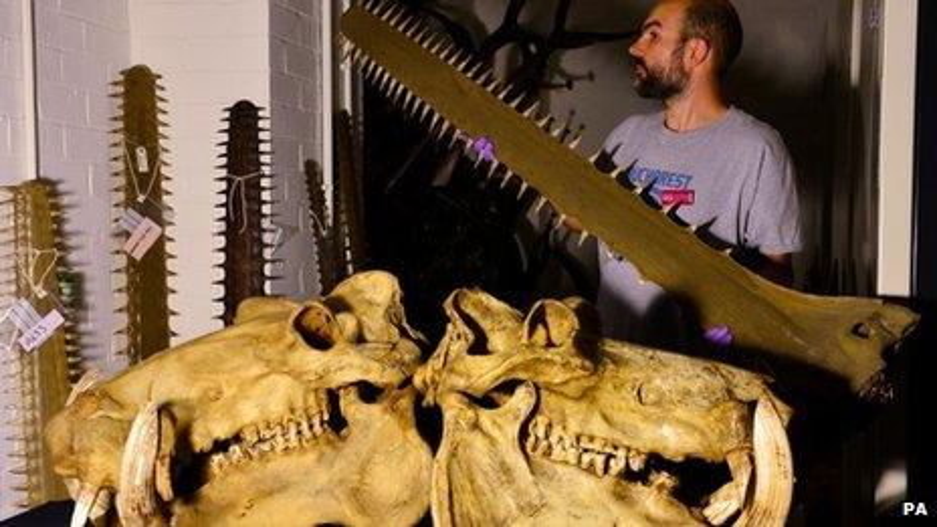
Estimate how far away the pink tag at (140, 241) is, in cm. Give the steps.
Endpoints: (155, 222), (128, 255)
Physical span ≈ 14.3 cm
Span in the image = sqrt((155 - 128)^2 + (255 - 222)^2) = 43 px
Focal length ≈ 960 px
Depth = focal length * physical span / span in the image = 960 * 14.3 / 43 = 319.3 cm
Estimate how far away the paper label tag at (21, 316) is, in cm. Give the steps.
Endpoints: (24, 298), (0, 323)
Physical span ≈ 9.9 cm
Span in the image = sqrt((24 - 0)^2 + (323 - 298)^2) = 35 px
Depth = focal length * physical span / span in the image = 960 * 9.9 / 35 = 271.5 cm
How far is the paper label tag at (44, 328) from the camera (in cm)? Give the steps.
Endpoints: (20, 347), (62, 315)
Physical span ≈ 15.2 cm
Span in the image = sqrt((62 - 20)^2 + (347 - 315)^2) = 53 px
Depth = focal length * physical span / span in the image = 960 * 15.2 / 53 = 275.3 cm
